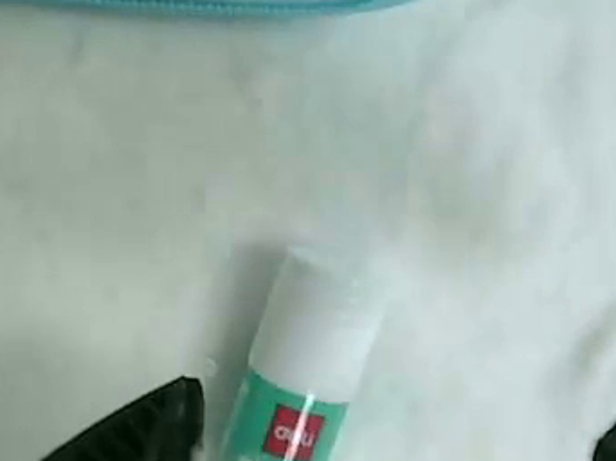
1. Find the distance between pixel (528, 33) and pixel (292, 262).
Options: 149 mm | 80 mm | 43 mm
80 mm
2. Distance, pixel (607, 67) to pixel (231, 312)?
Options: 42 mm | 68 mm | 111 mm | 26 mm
111 mm
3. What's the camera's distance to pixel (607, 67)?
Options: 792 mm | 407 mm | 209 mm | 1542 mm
209 mm
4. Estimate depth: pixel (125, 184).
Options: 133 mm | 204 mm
204 mm
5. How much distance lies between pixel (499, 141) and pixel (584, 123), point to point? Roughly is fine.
21 mm
